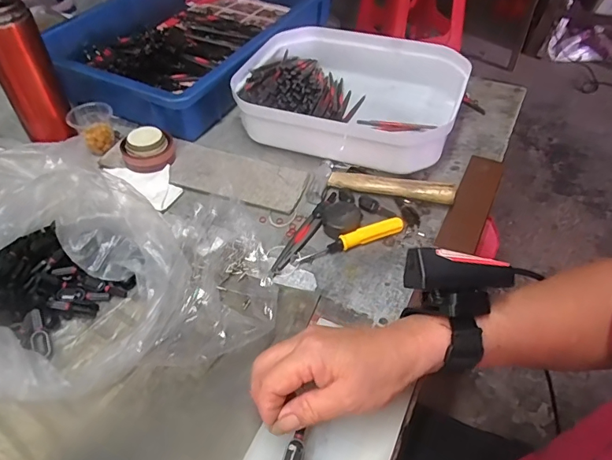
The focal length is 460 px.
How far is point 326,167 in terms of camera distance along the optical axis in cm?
53.4

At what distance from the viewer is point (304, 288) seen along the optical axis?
430 mm

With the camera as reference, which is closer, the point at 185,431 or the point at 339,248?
the point at 185,431

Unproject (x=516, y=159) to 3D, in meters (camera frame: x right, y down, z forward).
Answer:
(0.727, -0.243, 1.565)

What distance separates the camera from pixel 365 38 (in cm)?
63.5

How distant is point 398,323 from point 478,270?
0.067 meters

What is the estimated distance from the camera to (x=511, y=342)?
319 millimetres

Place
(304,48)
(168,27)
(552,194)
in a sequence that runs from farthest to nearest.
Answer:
(552,194)
(168,27)
(304,48)

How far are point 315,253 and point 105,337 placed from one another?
0.205 metres

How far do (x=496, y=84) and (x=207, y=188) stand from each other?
0.444 meters

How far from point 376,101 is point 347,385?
0.462 meters

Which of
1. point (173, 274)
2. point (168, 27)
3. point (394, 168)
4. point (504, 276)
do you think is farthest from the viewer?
point (168, 27)

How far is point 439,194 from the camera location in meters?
0.484

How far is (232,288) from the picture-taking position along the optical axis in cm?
43.0

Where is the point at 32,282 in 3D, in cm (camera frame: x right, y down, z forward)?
(-24.2, 4.6, 41.0)

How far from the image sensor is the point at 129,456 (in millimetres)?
337

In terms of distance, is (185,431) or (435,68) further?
(435,68)

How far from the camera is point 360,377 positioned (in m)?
0.293

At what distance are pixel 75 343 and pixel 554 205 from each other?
4.558ft

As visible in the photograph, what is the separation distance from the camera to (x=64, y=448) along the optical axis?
0.344 meters

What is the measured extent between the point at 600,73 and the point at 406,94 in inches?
68.62

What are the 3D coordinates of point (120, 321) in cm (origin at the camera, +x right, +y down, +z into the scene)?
(-16.8, 8.3, 41.7)

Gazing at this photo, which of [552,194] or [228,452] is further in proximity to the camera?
[552,194]
